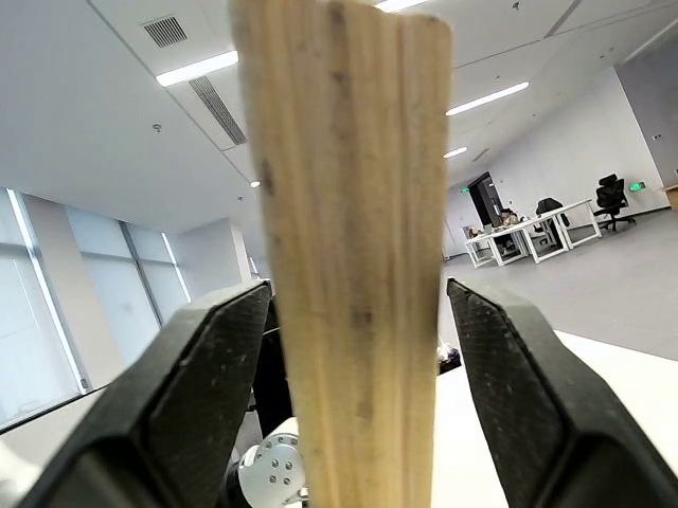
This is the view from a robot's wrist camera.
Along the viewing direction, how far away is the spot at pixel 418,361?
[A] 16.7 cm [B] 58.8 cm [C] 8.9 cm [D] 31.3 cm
C
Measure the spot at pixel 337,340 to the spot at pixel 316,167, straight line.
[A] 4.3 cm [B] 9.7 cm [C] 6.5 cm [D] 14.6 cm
A
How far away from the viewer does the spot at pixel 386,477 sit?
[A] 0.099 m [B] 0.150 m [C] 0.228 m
A
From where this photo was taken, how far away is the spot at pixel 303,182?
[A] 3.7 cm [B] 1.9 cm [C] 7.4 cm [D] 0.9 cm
C
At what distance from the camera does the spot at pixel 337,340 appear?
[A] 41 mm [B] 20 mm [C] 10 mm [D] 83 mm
D
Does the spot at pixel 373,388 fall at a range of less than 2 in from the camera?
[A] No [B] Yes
A
